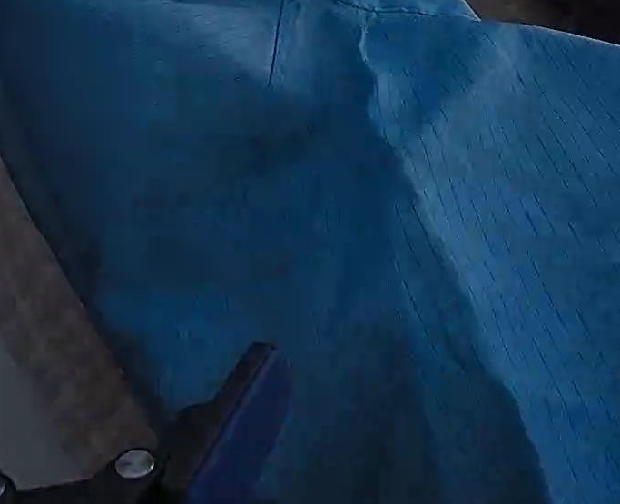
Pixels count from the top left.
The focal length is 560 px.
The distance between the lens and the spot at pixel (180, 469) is 0.079 m.
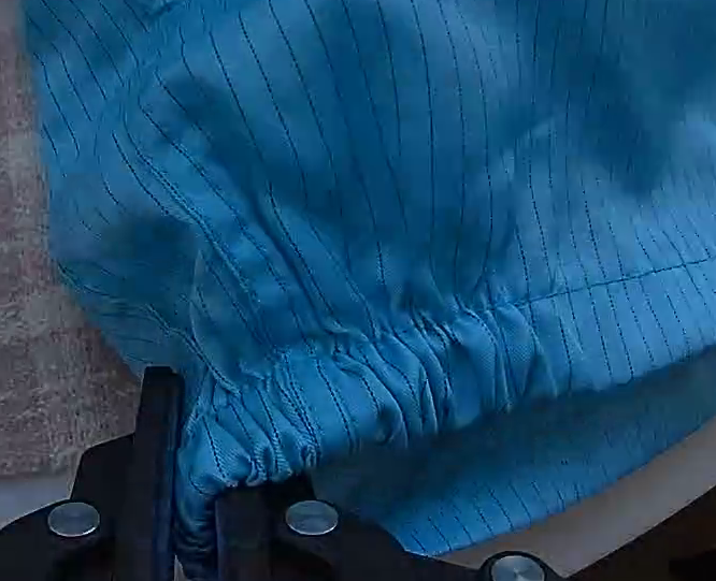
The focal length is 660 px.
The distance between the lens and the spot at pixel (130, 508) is 0.084 m.
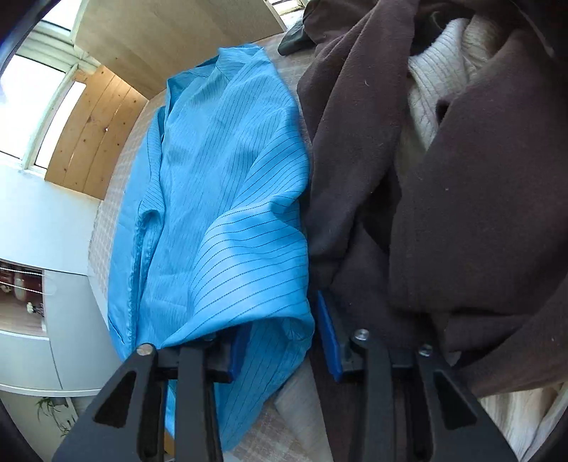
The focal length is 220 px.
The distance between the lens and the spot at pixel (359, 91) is 0.090 m.
